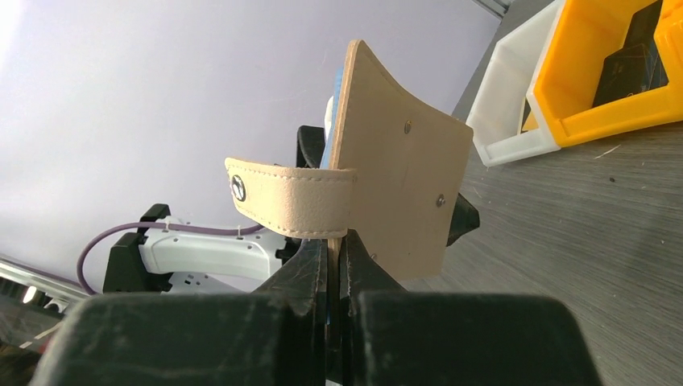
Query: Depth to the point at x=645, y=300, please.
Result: Roughly 25.2 centimeters.
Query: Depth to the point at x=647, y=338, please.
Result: Roughly 24.0 centimeters.
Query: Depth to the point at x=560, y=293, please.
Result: Roughly 31.6 centimeters.
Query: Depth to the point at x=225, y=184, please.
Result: Roughly 78.6 centimeters.
